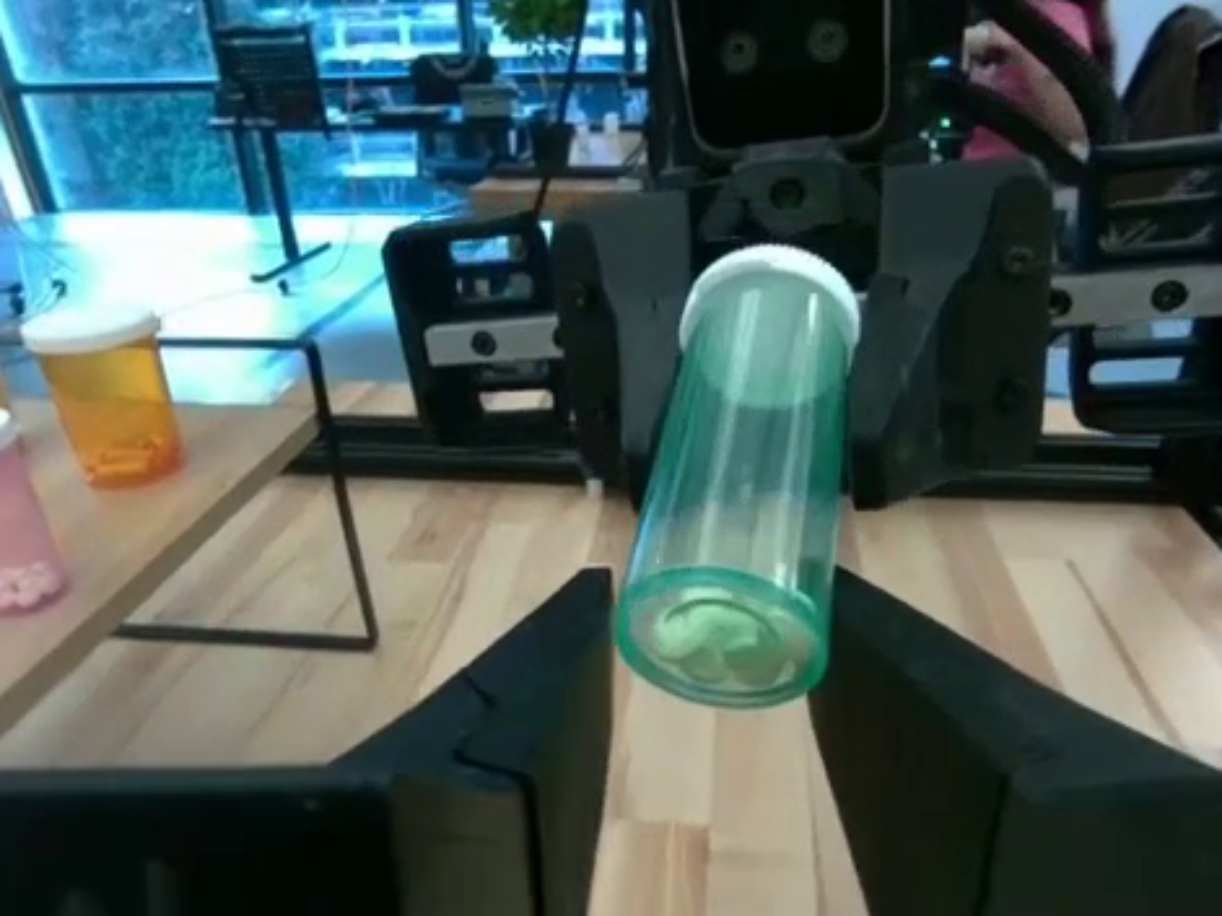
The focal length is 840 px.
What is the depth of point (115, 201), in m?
4.195
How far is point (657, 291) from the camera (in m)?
0.149
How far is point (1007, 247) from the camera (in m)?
0.150
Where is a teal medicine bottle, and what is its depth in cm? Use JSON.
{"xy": [725, 603], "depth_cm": 8.8}
